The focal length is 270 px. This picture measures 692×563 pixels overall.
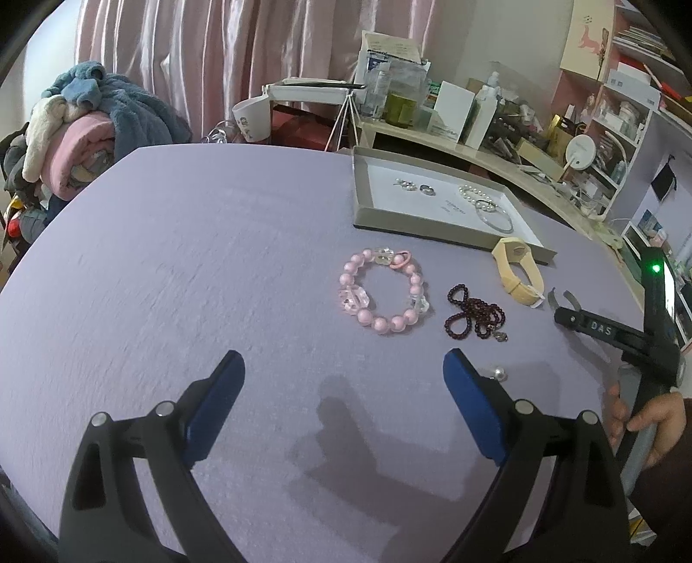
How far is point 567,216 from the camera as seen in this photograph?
1.860 ft

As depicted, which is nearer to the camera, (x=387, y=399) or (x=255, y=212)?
(x=387, y=399)

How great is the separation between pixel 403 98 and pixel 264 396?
76.7 centimetres

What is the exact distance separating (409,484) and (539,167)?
1125 millimetres

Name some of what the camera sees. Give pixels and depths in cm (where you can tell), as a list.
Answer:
- grey jewelry tray (376, 215): 26.3 cm
- pink bead bracelet (382, 297)
- yellow watch band (519, 273)
- dark red bead string (473, 312)
- small pearl earring (498, 373)

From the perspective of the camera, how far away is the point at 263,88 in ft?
1.665

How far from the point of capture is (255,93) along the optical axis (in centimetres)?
78.5

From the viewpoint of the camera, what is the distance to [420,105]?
651 millimetres

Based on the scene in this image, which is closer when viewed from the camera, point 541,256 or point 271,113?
point 541,256

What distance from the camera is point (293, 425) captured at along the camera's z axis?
5.57 inches

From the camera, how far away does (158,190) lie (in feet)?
0.920

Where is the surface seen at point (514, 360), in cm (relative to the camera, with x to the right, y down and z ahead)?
(15.2, 6.9, 19.5)

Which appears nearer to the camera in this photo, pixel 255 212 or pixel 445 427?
pixel 445 427

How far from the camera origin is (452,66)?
0.752 metres

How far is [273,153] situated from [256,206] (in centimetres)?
16.5

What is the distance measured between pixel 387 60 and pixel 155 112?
2.900 ft

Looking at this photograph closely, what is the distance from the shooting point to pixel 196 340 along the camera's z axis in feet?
0.540

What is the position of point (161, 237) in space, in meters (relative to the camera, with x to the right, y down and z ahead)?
(-0.189, -0.047, 0.225)
